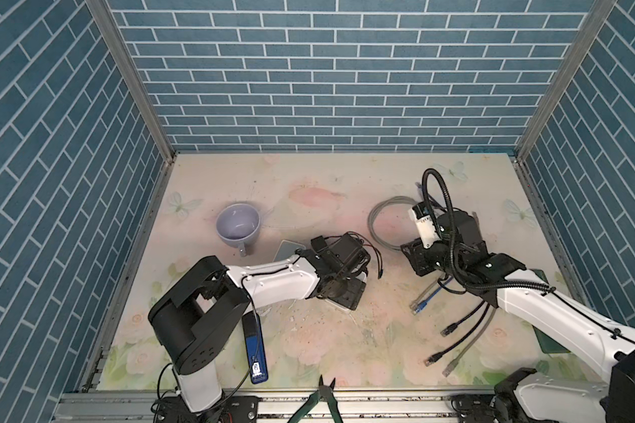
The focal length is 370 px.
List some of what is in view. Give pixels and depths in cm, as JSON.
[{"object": "green handled pliers", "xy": [324, 391], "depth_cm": 78.0}]
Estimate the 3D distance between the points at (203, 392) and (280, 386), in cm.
23.4
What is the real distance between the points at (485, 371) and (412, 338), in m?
0.167
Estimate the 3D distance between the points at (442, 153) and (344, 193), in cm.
39.8
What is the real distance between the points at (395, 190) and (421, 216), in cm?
39.6
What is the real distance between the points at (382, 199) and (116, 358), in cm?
78.0
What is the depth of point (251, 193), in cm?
113.6
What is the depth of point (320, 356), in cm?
83.3
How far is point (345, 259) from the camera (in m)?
0.714
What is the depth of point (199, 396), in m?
0.605
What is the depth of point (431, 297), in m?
0.917
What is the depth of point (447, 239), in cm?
67.4
